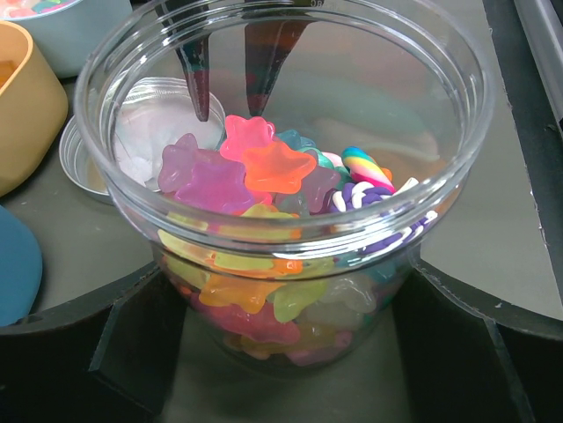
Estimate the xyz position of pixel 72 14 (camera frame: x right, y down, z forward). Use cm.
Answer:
(-12.2, -11.3, 19.4)

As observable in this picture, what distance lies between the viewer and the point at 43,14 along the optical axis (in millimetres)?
187

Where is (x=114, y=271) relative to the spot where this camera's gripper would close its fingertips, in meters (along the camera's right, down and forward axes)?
(-0.076, 0.007, 0.001)

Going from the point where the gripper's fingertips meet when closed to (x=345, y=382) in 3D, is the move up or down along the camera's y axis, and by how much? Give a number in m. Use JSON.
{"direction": "down", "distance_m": 0.044}

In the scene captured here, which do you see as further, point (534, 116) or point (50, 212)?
point (534, 116)

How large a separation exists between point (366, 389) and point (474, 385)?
0.057 metres

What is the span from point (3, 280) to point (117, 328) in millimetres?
72

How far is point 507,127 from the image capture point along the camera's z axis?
0.196m

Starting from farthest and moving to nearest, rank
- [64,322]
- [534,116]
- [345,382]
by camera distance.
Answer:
[534,116], [345,382], [64,322]

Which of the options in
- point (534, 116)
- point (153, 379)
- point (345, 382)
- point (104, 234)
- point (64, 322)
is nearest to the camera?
point (64, 322)

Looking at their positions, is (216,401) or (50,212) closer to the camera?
(216,401)

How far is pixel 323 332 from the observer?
0.101 metres

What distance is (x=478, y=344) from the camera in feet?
0.242

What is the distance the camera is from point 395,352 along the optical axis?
131 mm

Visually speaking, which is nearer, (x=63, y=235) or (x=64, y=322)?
(x=64, y=322)

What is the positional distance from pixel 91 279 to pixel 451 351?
141mm

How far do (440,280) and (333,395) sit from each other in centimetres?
5.8

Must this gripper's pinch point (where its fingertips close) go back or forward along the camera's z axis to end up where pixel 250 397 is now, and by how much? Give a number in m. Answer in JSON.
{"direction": "back", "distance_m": 0.025}

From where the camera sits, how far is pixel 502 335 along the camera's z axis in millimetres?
65

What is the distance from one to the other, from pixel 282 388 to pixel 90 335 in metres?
0.076

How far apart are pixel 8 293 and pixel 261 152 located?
0.349 ft

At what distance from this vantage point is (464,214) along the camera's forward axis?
0.542ft

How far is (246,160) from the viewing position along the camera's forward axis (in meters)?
0.107

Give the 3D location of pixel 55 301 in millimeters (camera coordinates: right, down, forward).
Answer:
(-97, 38, 143)

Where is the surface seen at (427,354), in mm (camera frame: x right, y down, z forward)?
(42, 43, 102)

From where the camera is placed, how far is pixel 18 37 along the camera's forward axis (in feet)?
0.615

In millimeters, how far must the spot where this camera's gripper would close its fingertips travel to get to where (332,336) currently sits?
50
